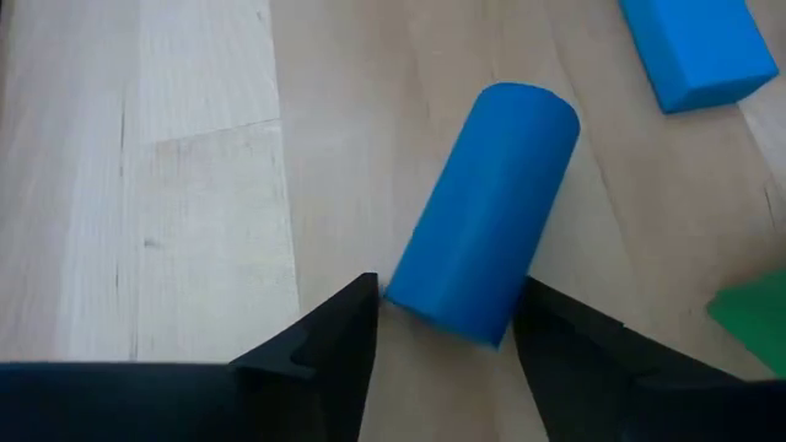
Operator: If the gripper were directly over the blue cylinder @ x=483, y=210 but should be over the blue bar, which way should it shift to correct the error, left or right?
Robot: Right
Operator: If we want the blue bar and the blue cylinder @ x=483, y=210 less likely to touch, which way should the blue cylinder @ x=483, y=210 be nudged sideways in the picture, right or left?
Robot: Left
